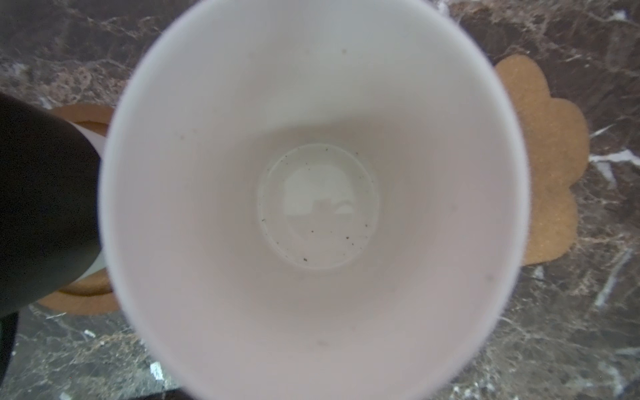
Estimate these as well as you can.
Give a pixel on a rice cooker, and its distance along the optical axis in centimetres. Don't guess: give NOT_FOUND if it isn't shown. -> NOT_FOUND
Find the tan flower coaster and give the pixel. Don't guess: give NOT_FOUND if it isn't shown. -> (554, 166)
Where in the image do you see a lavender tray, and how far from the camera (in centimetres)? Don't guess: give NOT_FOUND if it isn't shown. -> NOT_FOUND
